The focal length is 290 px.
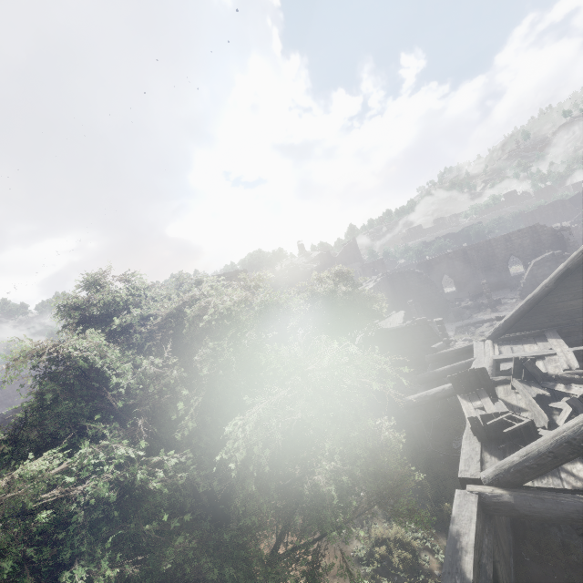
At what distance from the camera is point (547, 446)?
483 cm

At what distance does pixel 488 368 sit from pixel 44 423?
11867 mm

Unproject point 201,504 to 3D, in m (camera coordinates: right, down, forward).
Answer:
(-1.38, 3.28, 4.49)

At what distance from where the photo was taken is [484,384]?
27.8 ft

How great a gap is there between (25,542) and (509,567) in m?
9.20

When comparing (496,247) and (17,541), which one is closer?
(17,541)

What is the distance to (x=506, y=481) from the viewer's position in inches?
205

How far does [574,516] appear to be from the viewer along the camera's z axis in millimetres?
4543

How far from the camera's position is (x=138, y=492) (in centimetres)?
343

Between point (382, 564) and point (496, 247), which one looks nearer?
point (382, 564)

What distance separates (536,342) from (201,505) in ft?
42.6

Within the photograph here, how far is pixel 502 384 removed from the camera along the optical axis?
899cm

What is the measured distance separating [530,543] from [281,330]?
68.9 ft

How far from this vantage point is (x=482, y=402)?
7812 mm

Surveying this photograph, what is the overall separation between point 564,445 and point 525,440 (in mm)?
1327

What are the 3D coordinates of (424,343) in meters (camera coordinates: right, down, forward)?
(8.31, 3.28, 18.28)

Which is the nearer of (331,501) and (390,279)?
(331,501)

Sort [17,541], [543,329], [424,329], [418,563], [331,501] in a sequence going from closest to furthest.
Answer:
[17,541] < [331,501] < [418,563] < [543,329] < [424,329]

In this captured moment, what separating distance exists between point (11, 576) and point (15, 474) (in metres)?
0.71

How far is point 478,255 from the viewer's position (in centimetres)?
4038

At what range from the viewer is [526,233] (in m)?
37.8

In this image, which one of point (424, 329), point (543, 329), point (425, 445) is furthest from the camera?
point (424, 329)

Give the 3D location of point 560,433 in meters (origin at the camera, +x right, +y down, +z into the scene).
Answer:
(4.38, 2.30, 4.74)
